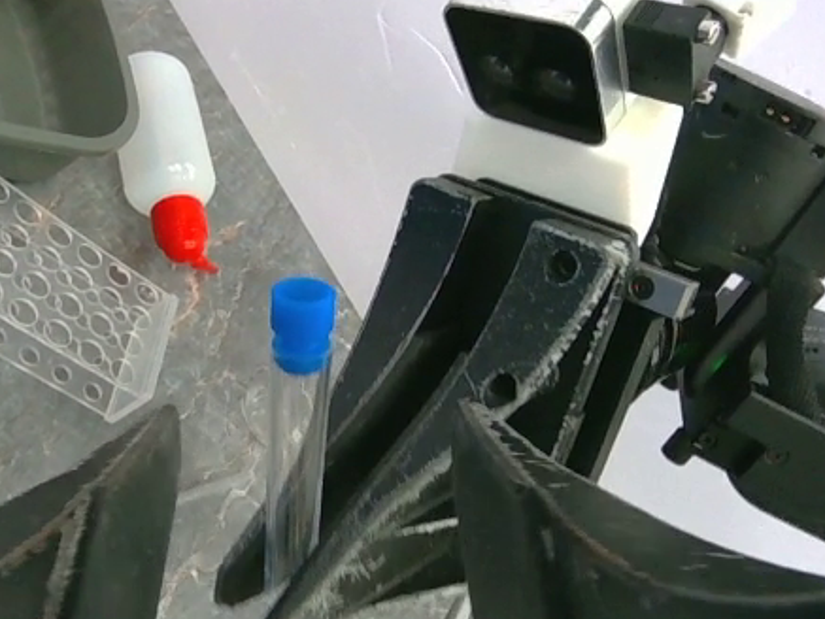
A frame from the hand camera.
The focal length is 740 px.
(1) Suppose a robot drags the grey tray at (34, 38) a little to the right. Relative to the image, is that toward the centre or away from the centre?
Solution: toward the centre
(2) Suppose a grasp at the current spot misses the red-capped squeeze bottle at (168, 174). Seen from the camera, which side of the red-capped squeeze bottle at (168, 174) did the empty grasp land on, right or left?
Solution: right
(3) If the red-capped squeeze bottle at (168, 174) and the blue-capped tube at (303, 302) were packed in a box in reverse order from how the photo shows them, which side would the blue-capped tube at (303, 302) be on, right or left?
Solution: left
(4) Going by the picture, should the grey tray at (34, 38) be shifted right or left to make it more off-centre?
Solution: left
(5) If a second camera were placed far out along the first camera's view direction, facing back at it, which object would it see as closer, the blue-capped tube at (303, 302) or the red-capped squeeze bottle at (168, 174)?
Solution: the red-capped squeeze bottle
